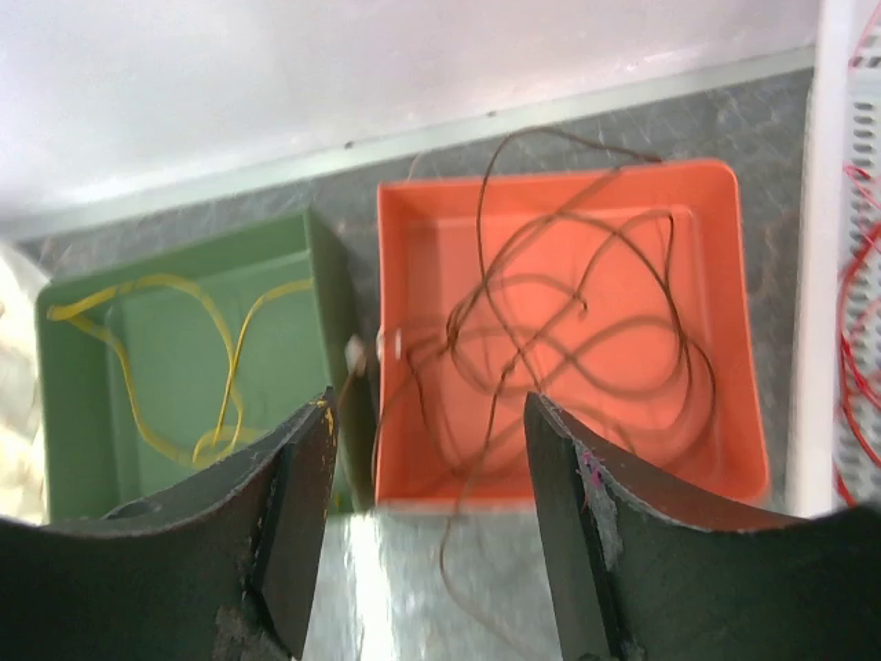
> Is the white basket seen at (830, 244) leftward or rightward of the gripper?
right
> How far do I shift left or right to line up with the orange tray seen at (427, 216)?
left by 0.4 cm
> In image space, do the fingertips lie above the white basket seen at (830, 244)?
no
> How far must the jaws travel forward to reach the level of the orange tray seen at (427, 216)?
21.3 cm
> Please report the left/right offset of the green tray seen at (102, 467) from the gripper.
left by 22.8 cm
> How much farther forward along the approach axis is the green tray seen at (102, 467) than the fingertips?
8.7 cm
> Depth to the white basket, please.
23.1 cm
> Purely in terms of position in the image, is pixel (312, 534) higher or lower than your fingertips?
lower
